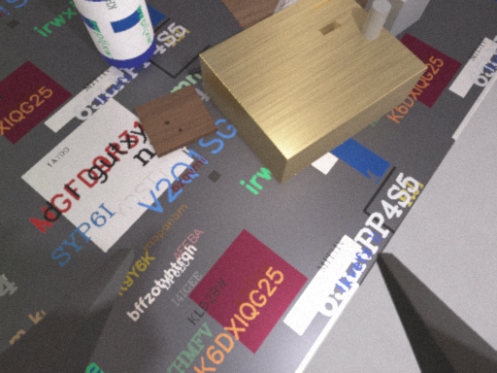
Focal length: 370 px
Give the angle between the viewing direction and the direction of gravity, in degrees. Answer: 22°
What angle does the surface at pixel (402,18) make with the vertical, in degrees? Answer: 0°
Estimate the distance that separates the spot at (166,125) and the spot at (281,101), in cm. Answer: 12.5 centimetres
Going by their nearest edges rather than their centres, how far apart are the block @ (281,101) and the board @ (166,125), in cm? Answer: 1.0 centimetres
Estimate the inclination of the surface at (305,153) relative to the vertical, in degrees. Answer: 1°
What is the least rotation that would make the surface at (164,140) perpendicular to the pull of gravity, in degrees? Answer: 0°
